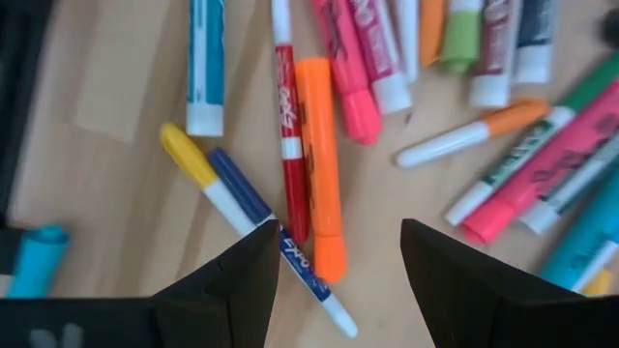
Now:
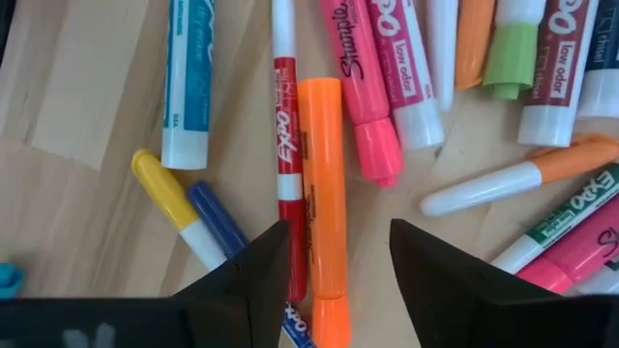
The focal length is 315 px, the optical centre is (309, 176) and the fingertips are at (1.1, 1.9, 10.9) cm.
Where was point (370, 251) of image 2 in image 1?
[359, 199]
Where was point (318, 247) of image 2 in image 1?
[317, 196]
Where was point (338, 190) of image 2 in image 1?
[331, 150]
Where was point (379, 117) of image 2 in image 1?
[361, 89]
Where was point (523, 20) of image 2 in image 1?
[467, 9]
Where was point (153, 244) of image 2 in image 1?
[181, 201]
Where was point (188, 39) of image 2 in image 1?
[206, 31]
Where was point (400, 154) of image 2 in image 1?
[379, 117]
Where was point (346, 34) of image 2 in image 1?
[332, 24]
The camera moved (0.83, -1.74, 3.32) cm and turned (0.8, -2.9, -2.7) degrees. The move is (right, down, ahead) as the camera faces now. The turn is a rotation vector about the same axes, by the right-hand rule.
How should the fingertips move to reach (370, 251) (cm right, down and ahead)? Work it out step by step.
In image 1: (359, 199)
Lens distortion: small
With the camera's turn undone = (359, 199) rotated by (-0.8, 2.9, 2.7) degrees = (374, 206)
Disparity in y = 206 - 251 = -45 px
Pixels from centre = 206 - 176 = 30 px
Depth = (focal length · move down - pixels from centre · move ahead) / disparity = (315 · (-1.74) - 30 · 3.32) / (-45) = (-548.1 - 99.6) / (-45) = -647.7 / (-45) = 14.4 cm
Right of the camera = (x - centre x) · depth / focal length = (370 - 309) · 14.4 / 315 = 2.8 cm
Down from the camera = (y - centre y) · depth / focal length = (251 - 176) · 14.4 / 315 = 3.4 cm
Offset = (right, down, depth) - fingertips = (2.8, 3.4, 14.4) - (1.1, 1.9, 10.9) = (1.7, 1.5, 3.5) cm
Between the fingers? no
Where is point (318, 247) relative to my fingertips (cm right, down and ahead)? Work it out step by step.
In image 1: (317, 196)
Lens distortion: small
With the camera's turn undone = (317, 196) rotated by (-0.8, 2.9, 2.7) degrees = (332, 201)
Disparity in y = 201 - 247 = -46 px
Pixels from centre = 201 - 176 = 25 px
Depth = (focal length · move down - pixels from centre · move ahead) / disparity = (315 · (-1.74) - 25 · 3.32) / (-46) = (-548.1 - 83) / (-46) = -631.1 / (-46) = 13.7 cm
Right of the camera = (x - centre x) · depth / focal length = (318 - 309) · 13.7 / 315 = 0.4 cm
Down from the camera = (y - centre y) · depth / focal length = (247 - 176) · 13.7 / 315 = 3.1 cm
Offset = (right, down, depth) - fingertips = (0.4, 3.1, 13.7) - (1.1, 1.9, 10.9) = (-0.7, 1.2, 2.8) cm
Between the fingers? no
